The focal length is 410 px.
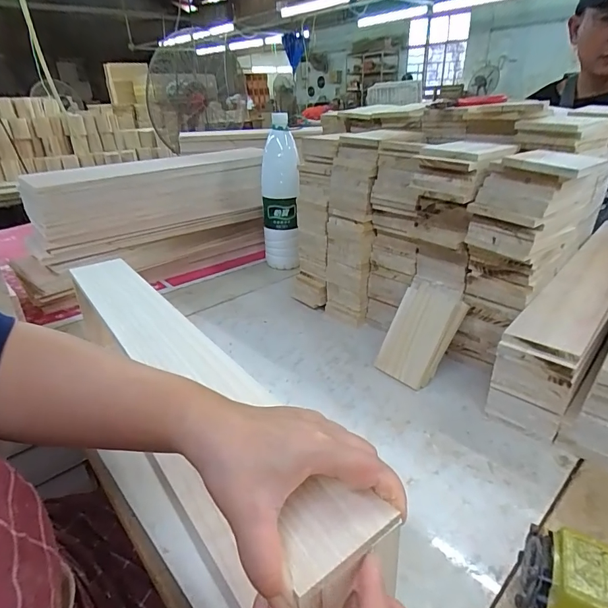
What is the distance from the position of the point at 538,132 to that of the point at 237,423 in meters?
0.518

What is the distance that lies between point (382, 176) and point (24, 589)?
21.62 inches

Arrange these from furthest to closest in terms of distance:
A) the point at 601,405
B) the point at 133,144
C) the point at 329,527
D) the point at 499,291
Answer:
the point at 133,144, the point at 499,291, the point at 601,405, the point at 329,527

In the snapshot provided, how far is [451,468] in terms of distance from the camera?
432 millimetres

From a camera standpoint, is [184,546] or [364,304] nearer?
[184,546]

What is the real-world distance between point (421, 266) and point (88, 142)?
2.411 metres

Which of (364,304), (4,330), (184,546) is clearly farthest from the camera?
(364,304)

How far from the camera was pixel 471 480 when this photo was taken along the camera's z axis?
0.418 m

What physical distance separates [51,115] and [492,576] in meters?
2.668

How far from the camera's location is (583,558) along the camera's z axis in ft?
0.939

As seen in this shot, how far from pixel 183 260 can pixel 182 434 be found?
2.217 feet

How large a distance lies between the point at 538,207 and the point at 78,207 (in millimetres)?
723

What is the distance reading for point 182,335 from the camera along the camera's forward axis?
0.414 m

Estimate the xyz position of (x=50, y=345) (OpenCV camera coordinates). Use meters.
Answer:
(-0.172, 0.028, 0.272)

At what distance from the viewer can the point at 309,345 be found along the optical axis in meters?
0.649

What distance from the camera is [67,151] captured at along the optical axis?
7.069 ft

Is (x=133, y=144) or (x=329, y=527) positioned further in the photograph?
(x=133, y=144)

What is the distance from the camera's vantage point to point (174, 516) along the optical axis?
0.385m

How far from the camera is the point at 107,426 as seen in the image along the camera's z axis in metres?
0.243

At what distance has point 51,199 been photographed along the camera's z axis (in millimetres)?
698

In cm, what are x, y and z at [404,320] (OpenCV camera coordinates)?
(14.1, 2.2, 57.3)

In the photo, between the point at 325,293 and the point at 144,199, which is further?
the point at 144,199

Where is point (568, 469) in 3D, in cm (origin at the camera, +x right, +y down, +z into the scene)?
(27.5, 17.2, 42.7)
